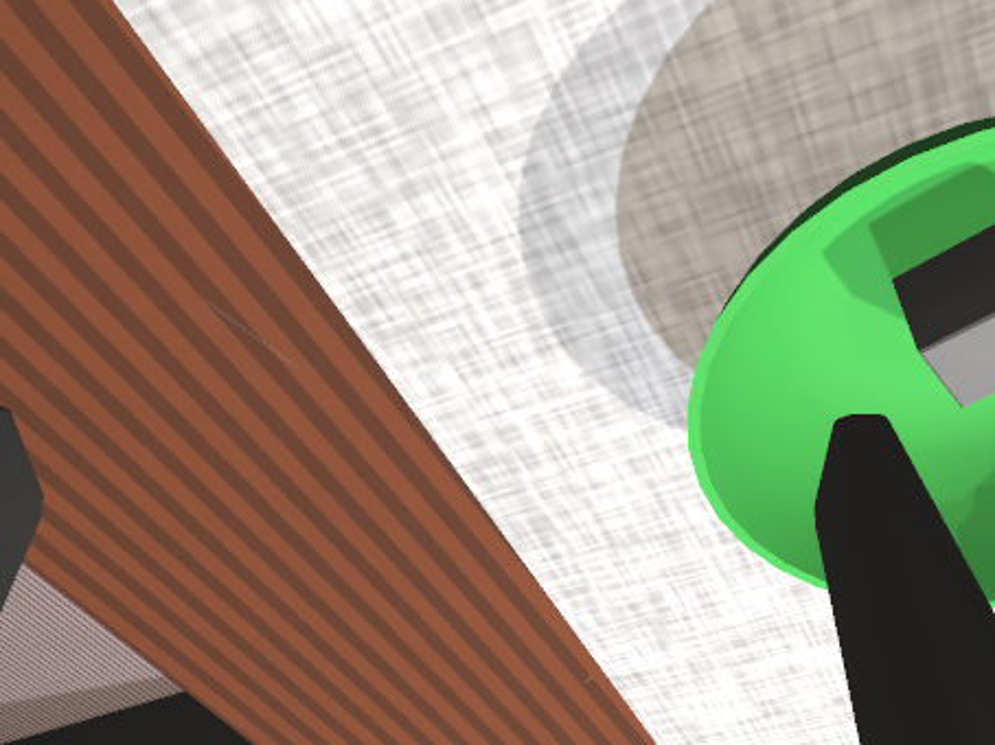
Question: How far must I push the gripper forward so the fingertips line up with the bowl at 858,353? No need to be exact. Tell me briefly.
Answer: Around 6 in to go.

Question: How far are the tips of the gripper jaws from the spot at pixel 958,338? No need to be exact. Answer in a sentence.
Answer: It's 7 in.

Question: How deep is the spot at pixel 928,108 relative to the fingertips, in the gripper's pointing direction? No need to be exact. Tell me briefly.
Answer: Looks like 6 in.

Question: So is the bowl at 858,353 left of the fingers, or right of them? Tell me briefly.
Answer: Hmm, right.

